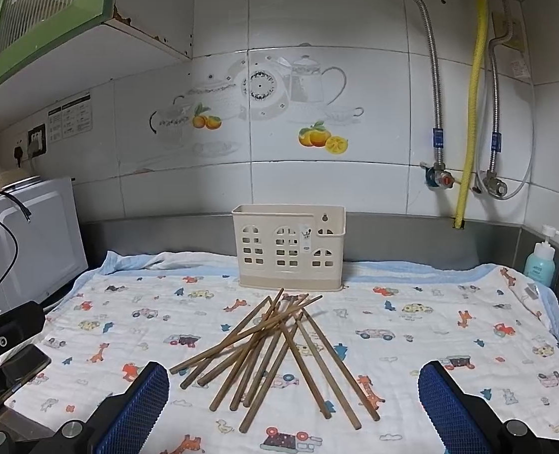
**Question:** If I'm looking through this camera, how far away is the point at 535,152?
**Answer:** Roughly 0.518 m.

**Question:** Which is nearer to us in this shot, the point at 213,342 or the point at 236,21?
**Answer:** The point at 213,342.

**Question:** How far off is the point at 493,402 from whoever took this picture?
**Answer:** Roughly 0.245 m.

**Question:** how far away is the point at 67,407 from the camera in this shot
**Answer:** Roughly 0.257 m.

